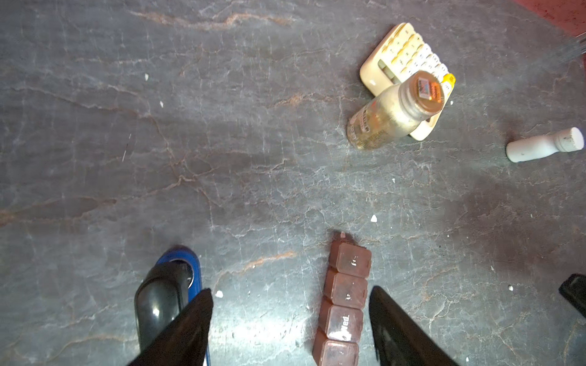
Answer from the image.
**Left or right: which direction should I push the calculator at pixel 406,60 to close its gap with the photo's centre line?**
left

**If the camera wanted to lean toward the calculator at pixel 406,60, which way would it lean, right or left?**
right

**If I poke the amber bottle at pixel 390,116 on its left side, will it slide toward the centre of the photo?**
no

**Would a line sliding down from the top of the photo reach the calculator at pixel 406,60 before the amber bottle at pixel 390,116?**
yes

